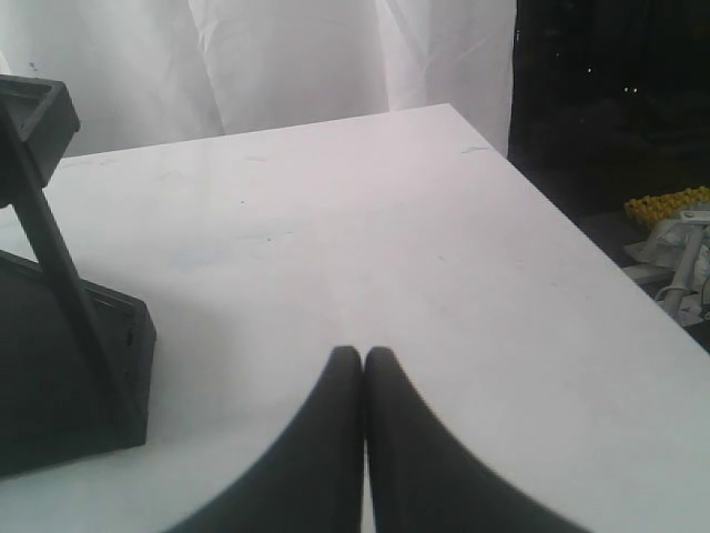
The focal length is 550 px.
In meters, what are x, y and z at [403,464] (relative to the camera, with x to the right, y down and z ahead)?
(0.007, 0.030, 0.073)

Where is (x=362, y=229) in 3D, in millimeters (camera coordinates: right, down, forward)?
(8, -12, 480)

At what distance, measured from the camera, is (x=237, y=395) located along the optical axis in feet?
1.08

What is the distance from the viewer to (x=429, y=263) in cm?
42.6

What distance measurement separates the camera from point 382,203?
519 millimetres

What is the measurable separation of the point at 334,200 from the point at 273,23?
0.33 metres

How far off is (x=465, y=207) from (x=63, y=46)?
1.863ft

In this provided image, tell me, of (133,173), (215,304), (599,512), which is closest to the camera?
(599,512)

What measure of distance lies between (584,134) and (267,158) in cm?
102.2

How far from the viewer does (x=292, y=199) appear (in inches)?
21.37

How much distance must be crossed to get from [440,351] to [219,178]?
358mm

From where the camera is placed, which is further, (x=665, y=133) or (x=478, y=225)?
(x=665, y=133)

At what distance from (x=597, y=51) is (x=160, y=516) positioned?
1.68 m

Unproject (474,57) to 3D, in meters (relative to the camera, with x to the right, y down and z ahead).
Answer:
(0.170, -0.262, 0.777)

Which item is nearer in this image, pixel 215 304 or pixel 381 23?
pixel 215 304

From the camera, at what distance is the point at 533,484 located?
0.26m

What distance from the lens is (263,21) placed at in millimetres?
725

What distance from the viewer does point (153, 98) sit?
0.76 m

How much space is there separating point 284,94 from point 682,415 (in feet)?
2.08

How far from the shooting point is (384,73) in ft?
2.56

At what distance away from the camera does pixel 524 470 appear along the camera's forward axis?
26.9 centimetres

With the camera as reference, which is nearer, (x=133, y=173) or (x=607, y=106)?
(x=133, y=173)

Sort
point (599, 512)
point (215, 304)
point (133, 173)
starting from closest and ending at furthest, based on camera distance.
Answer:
point (599, 512), point (215, 304), point (133, 173)
